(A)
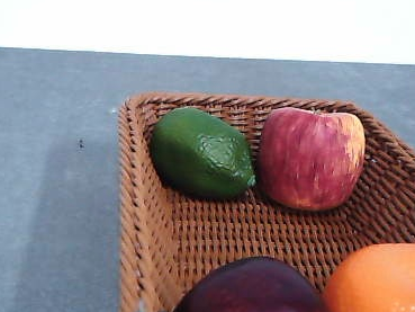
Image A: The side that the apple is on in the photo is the right.
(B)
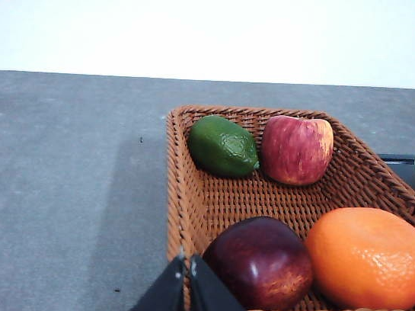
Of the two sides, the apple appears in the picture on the right.
